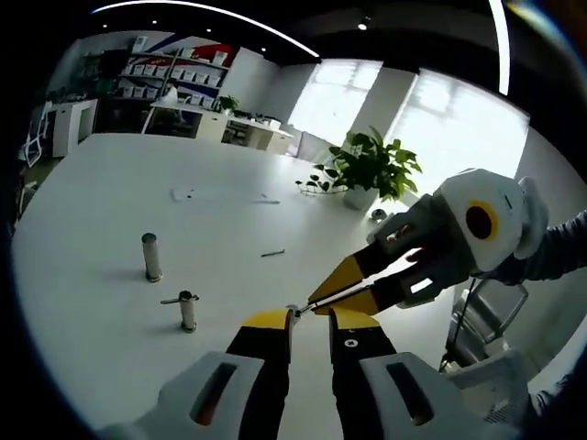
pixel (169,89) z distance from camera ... 2277 mm.
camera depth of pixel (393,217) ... 143 mm.
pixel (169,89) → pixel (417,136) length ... 4300 mm.
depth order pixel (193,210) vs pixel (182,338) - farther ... Pixel (193,210).
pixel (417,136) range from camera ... 2086 mm.
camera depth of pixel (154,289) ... 180 mm.
